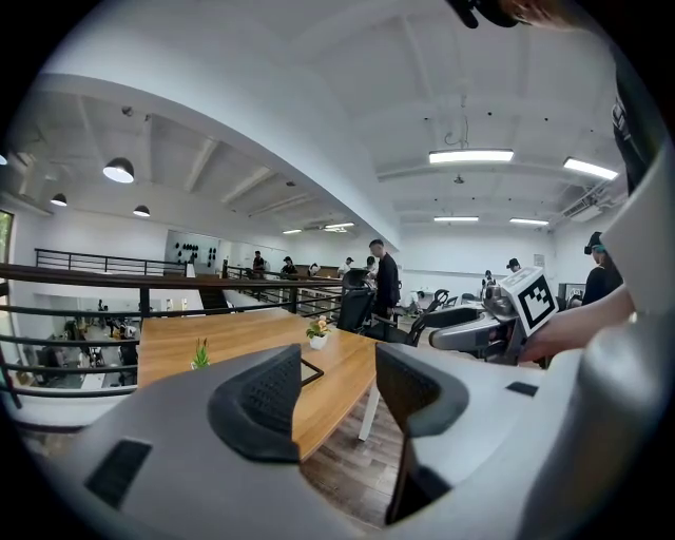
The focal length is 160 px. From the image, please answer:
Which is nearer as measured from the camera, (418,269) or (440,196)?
(440,196)

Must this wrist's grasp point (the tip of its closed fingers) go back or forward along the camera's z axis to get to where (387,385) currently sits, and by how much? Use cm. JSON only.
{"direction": "back", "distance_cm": 3.4}

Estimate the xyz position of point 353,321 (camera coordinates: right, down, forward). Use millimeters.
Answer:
(132, 431, 1249)

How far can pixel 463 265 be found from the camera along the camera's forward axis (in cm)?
435.7

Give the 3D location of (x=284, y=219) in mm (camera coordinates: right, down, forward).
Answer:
(-2048, -1861, 5801)

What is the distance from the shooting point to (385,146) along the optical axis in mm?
2446

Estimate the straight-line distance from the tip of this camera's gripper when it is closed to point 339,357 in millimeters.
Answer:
625

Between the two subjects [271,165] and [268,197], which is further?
[268,197]

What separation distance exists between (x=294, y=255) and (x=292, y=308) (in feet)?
14.471

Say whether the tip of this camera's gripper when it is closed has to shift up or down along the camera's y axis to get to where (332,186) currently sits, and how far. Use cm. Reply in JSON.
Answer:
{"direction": "up", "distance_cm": 115.7}

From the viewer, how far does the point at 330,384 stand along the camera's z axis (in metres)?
0.447

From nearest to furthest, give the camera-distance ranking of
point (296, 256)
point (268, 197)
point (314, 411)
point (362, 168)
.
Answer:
point (314, 411)
point (362, 168)
point (268, 197)
point (296, 256)

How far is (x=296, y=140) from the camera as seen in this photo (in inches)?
55.29

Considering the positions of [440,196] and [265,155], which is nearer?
[265,155]

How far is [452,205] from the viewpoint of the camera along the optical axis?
3794 mm

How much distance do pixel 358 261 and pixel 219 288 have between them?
4.811 metres

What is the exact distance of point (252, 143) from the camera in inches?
41.25

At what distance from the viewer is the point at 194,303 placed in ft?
9.632

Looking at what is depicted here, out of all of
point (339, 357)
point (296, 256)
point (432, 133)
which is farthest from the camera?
point (296, 256)

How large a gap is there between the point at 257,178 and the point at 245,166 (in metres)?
0.532

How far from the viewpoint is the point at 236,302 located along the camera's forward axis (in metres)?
4.257

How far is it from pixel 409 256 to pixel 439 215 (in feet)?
5.429

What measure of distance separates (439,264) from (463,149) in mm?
3953

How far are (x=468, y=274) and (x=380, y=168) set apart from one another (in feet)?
13.942

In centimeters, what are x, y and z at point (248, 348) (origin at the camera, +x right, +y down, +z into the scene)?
(-37.9, 34.2, 58.2)

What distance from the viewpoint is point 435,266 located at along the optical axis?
4.774 m

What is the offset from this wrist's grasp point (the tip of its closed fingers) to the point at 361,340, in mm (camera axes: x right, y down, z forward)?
(127, 357, 744)
